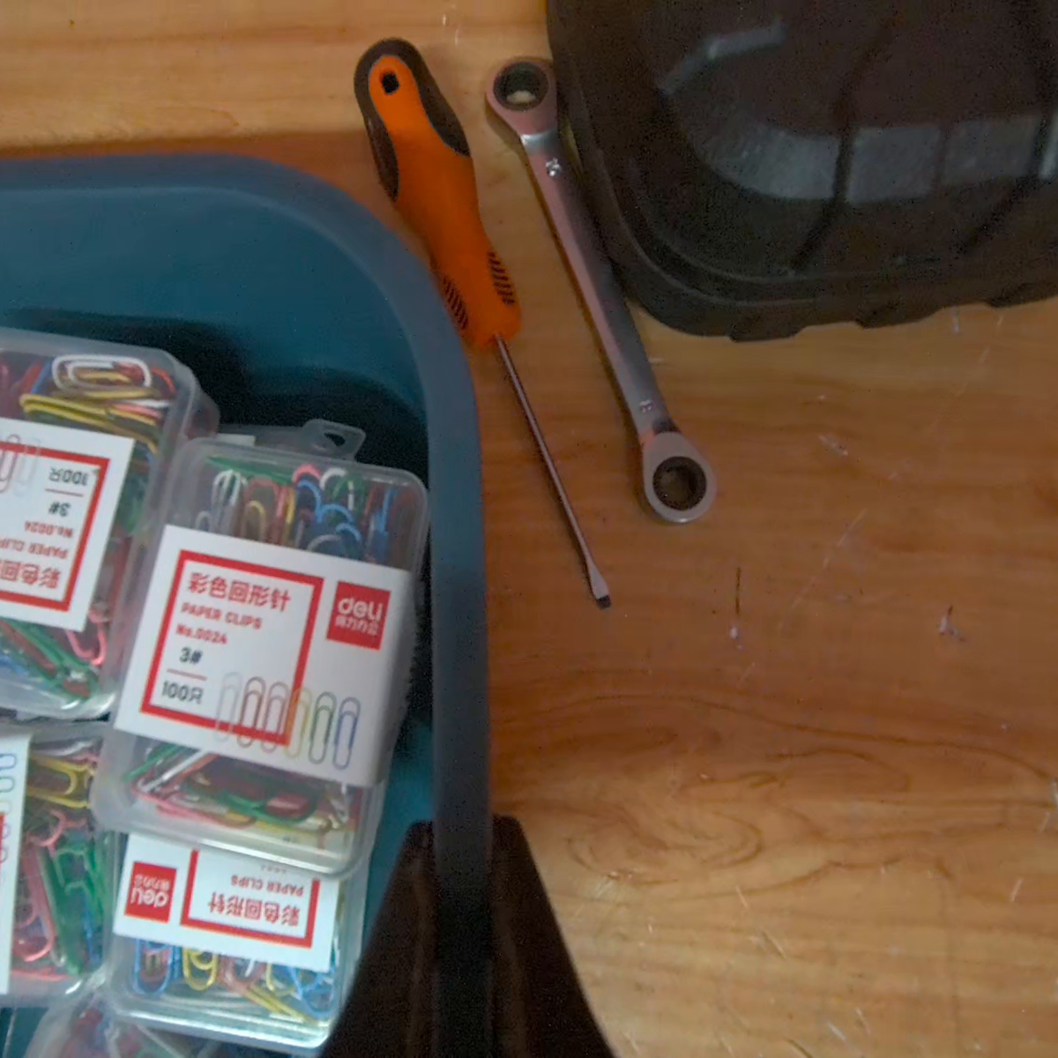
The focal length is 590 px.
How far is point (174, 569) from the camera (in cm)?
11.7
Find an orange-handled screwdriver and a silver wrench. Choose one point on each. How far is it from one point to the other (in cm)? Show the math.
Orange-handled screwdriver: pixel (443, 210), depth ≈ 16.0 cm
Silver wrench: pixel (598, 285), depth ≈ 16.6 cm
Difference in the image plane ≈ 4.6 cm
Depth difference = 16.6 − 16.0 = 0.6 cm
Straight-line distance = √(difference in the image plane² + depth difference²) = √(4.6² + 0.6²) = 4.6 cm
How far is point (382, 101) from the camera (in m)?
0.161
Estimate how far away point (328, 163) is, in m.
0.186
